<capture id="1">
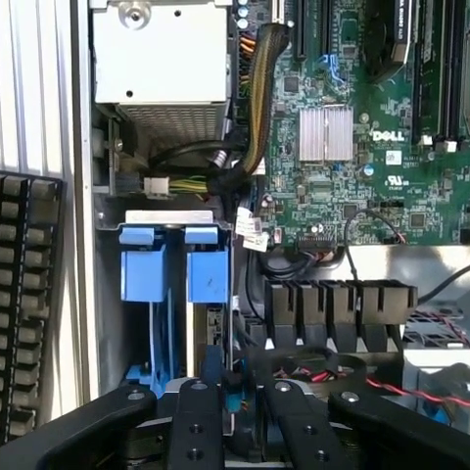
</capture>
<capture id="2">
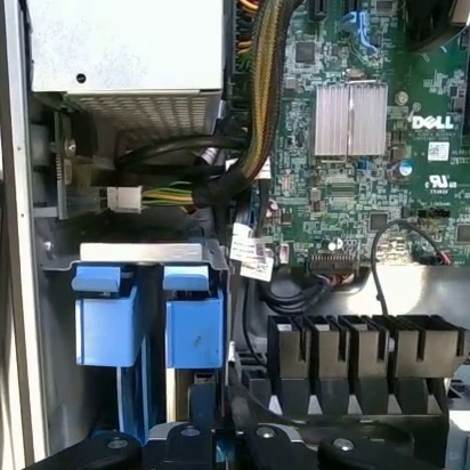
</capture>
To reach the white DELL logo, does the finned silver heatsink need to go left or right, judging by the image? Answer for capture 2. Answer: right
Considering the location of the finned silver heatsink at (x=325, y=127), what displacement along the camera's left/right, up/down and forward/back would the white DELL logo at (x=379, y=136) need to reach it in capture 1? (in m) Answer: 0.048 to the left, 0.005 up, 0.006 back
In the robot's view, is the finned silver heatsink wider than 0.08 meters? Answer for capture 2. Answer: No.
